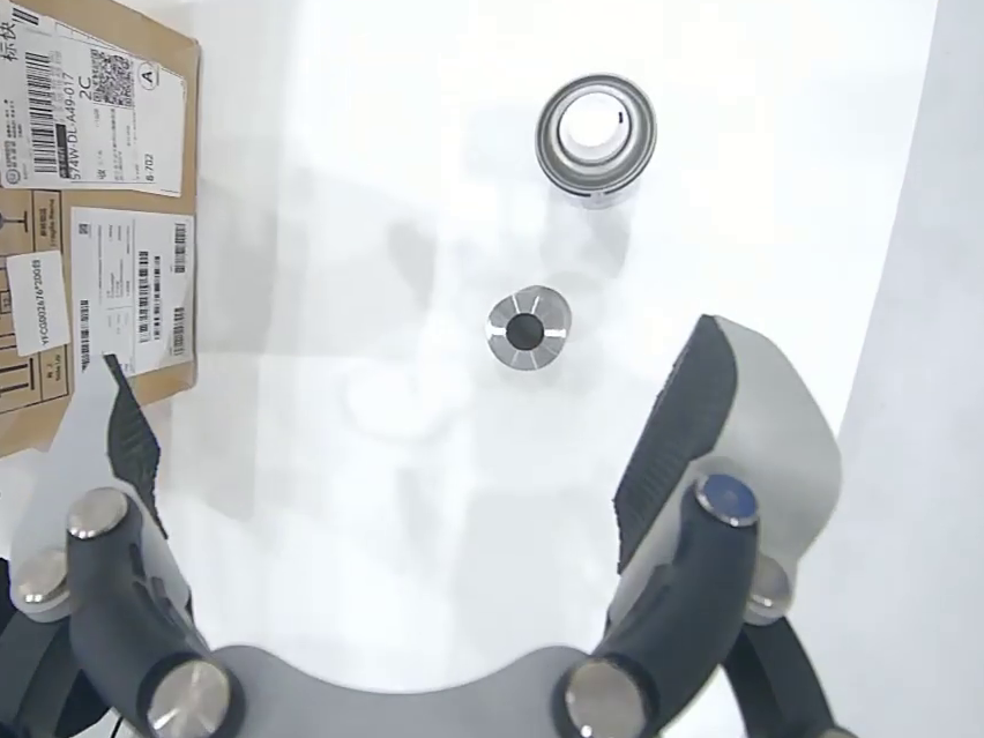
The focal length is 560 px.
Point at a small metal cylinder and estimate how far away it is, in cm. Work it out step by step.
Position in the image: (597, 127)
Edge pixels: (558, 186), (633, 85)
Size in pixels = √((633 − 558)² + (186 − 85)²) = 126 px
Physical size ≈ 4.4 cm
Depth = focal length × physical size ÷ size in pixels = 560 × 4.4 ÷ 126 = 19.6 cm
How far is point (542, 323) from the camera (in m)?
0.271
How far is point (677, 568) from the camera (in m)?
0.071
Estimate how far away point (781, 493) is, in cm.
8.1
